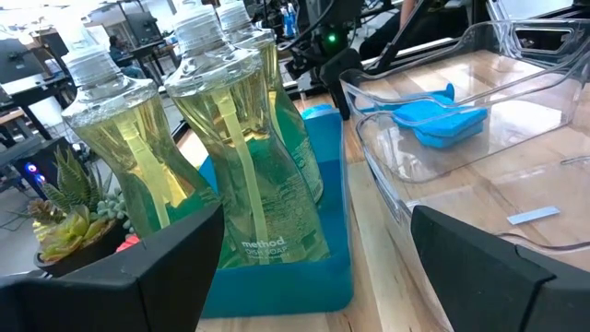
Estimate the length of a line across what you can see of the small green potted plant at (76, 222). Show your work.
Physical span: about 12.1 cm
Edges: (51, 272), (100, 177)
Span in pixels = sqrt((100 - 51)^2 + (272 - 177)^2) = 107 px
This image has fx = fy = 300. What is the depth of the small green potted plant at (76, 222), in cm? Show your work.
Distance from the camera = focal length * physical span / span in pixels = 300 * 12.1 / 107 = 33.9 cm
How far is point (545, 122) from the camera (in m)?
0.374
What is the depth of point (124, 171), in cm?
21.4
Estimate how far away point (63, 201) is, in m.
0.342
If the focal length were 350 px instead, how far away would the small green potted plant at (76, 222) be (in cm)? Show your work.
Distance from the camera = focal length * physical span / span in pixels = 350 * 12.1 / 107 = 39.6 cm
